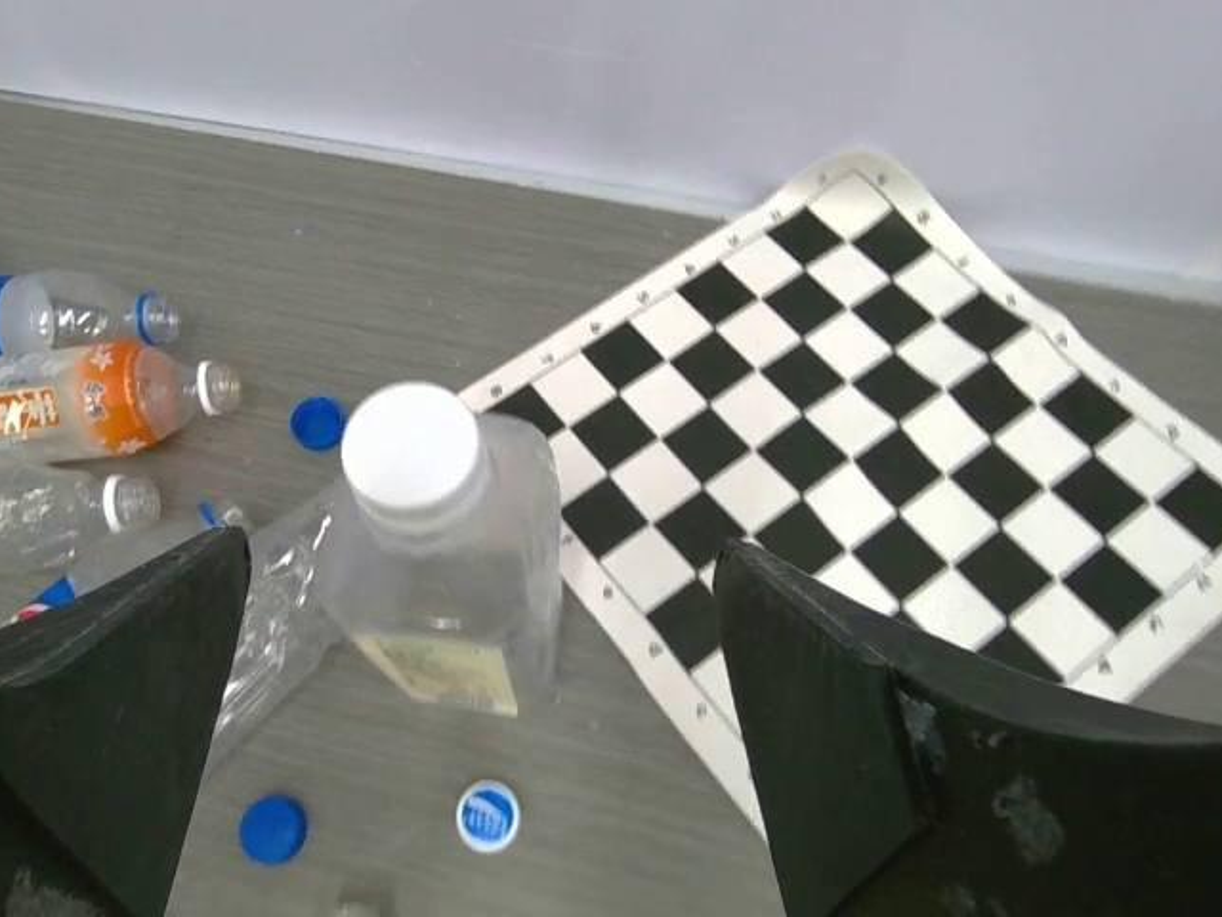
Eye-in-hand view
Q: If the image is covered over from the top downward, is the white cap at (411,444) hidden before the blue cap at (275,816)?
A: yes
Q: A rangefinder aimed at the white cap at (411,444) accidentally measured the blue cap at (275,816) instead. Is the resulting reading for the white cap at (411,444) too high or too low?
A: too high
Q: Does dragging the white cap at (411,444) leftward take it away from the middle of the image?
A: yes
